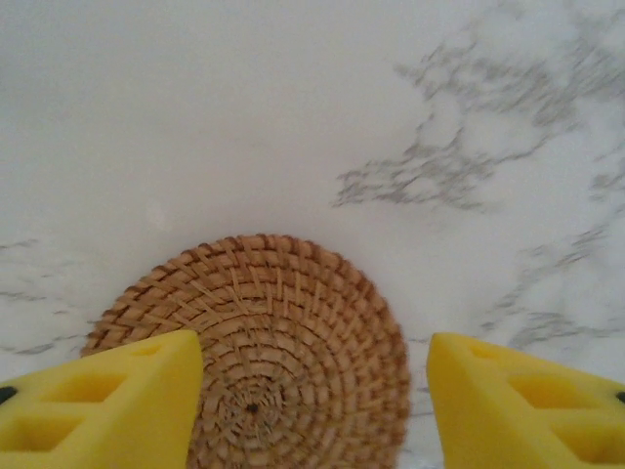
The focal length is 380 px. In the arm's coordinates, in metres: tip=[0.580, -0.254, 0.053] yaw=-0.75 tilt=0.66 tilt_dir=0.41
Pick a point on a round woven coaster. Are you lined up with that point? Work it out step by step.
Round woven coaster: pixel (257, 357)
Going straight down, the gripper lands at: (288, 331)
Error right in the image ≈ -0.009 m
Error up in the image ≈ -0.007 m
Image right, in the arm's axes = (cos(yaw), sin(yaw)) = (cos(-0.75), sin(-0.75)) = (0.732, -0.682)
Image up, in the arm's axes = (-sin(yaw), cos(yaw)) = (0.682, 0.732)
Move = error right * image right + error up * image up = -0.009 * (0.732, -0.682) + (-0.007) * (0.682, 0.732) = (-0.011, 0.001) m
New position = tip + move = (0.580, -0.254) + (-0.011, 0.001) = (0.569, -0.253) m
Length of the move = sqrt((-0.011)^2 + 0.001^2) = 0.011 m
Lined up (within 0.02 m)? 0.011 < 0.02, so yes
